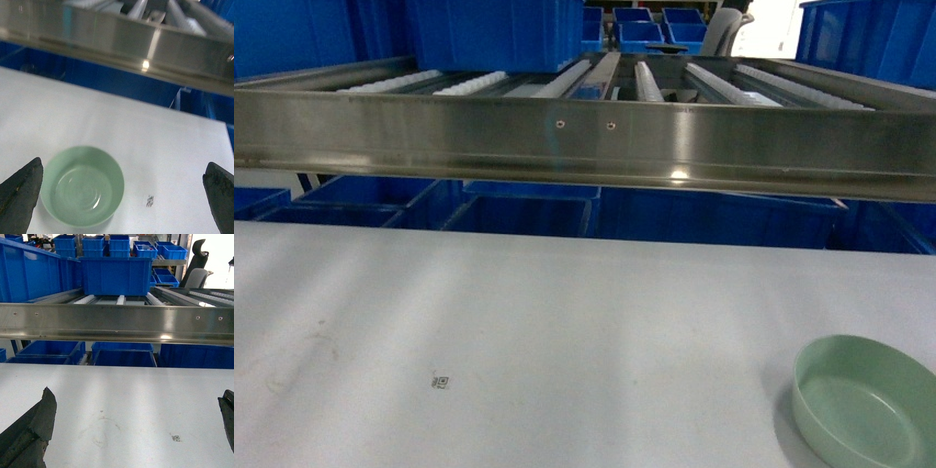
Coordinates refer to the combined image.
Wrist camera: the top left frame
Which way to the bowl at (82, 186) from the tool tip, left or right? Answer: left
What forward advance puts the fingertips level with the bowl at (82, 186), in mm? Answer: approximately 143mm
wrist view, how much up or down to line the jaws with the bowl at (82, 186), in mm? Answer: down 179mm
